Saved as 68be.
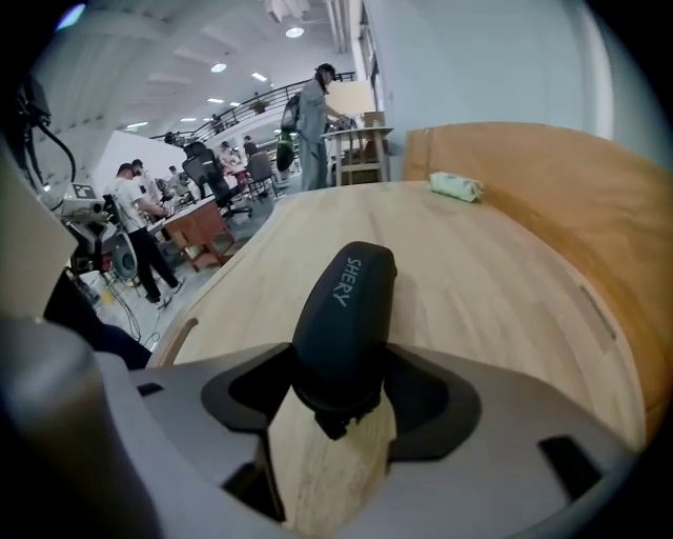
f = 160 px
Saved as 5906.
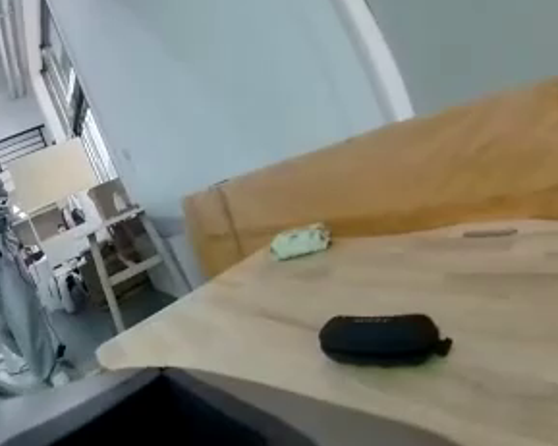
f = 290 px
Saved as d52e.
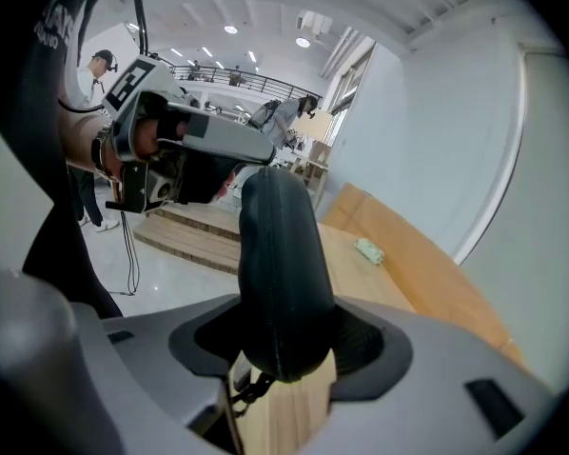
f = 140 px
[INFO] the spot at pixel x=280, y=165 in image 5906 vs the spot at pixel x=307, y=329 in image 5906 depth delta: 485 mm
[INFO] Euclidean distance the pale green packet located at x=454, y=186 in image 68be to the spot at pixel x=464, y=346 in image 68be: 463 mm
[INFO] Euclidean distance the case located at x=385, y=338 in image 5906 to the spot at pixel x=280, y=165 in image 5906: 726 mm
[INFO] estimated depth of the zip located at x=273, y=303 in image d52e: 81 mm
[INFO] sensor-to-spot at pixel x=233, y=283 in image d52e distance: 1103 mm
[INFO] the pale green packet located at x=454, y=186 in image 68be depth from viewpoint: 375 mm
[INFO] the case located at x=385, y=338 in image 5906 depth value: 382 mm
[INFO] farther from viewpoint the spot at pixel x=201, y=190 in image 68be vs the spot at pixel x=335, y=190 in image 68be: the spot at pixel x=201, y=190 in image 68be
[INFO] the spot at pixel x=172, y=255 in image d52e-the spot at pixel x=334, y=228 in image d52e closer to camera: the spot at pixel x=334, y=228 in image d52e
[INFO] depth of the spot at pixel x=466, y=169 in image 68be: 451 mm
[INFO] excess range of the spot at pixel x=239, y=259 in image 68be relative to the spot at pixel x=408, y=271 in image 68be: 91 mm
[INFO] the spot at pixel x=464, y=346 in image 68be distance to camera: 117 mm
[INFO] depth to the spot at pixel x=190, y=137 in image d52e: 88 mm
